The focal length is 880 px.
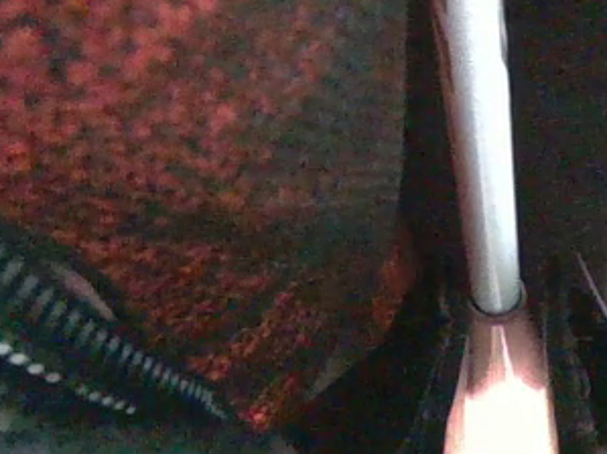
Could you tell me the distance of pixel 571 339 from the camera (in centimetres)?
9.8

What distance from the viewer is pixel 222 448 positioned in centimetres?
3.6

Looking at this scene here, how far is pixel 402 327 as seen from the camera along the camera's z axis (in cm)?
10.7

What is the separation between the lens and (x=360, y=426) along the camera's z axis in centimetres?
7.9
